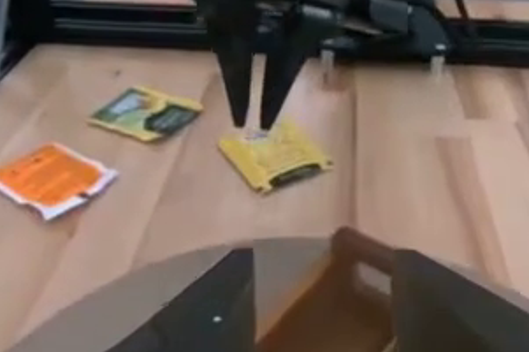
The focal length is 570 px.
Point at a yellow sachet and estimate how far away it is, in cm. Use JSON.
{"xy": [275, 157], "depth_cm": 43.3}
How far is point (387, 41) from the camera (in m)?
0.55
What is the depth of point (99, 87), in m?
0.53
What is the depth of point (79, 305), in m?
0.33
